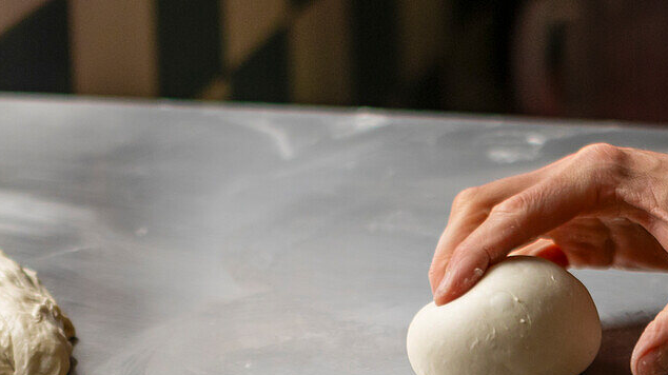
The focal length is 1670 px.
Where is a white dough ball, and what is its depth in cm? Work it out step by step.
Location: (507, 334)
Endpoints: (412, 361), (594, 307)
Span in pixels = sqrt((594 - 412)^2 + (361 - 307)^2) = 190 px
Actual span: about 9.3 cm
Depth = focal length * actual span / span in pixels = 1670 * 9.3 / 190 = 81.7 cm
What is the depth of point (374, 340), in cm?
87.5
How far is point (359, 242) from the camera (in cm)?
97.1
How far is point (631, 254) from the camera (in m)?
0.910
